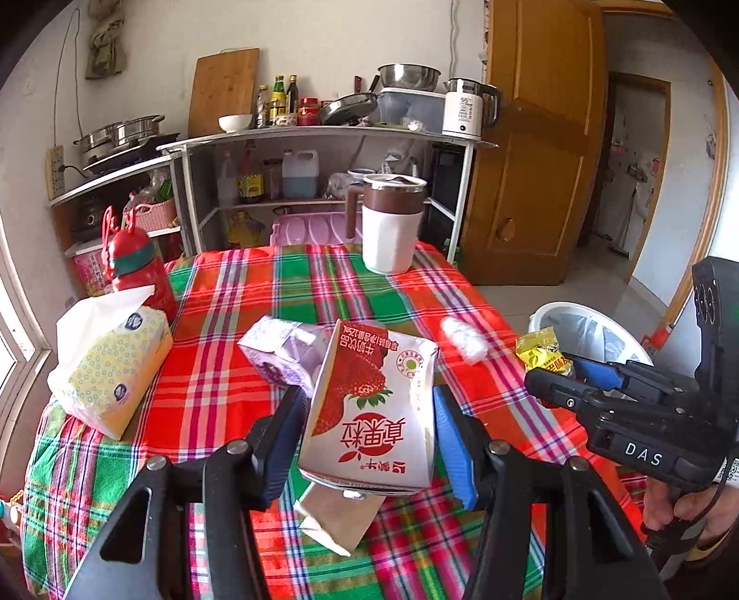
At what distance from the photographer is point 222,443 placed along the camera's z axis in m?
0.19

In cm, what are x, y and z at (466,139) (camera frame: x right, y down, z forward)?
(34.0, -57.2, 86.3)

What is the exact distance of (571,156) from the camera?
1.06 meters

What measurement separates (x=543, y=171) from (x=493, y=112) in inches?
19.08

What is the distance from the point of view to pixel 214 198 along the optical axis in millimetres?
1070

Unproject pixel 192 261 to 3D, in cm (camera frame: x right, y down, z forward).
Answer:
(-28.4, -6.5, 39.9)

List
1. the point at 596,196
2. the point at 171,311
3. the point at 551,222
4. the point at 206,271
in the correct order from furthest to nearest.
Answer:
the point at 596,196 → the point at 551,222 → the point at 206,271 → the point at 171,311

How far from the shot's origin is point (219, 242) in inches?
47.45

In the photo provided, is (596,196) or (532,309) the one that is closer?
(532,309)

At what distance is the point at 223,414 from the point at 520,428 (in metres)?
0.26

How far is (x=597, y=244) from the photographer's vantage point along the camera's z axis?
7.722 feet

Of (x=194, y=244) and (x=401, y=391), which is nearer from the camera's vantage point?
(x=401, y=391)

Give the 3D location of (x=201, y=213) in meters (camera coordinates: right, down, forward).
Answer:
(-0.628, -0.336, 0.917)

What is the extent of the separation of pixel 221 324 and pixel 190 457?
0.543 ft

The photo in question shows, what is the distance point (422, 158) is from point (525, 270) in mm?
804

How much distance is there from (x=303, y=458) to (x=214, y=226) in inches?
49.98

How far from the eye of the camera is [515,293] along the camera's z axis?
1.40 m

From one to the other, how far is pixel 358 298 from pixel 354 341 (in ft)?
0.76

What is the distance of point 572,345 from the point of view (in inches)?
15.67

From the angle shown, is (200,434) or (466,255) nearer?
(200,434)

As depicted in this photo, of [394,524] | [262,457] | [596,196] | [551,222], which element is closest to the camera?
[262,457]

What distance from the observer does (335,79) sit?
103.2cm

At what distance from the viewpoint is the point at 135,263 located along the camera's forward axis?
0.795 ft
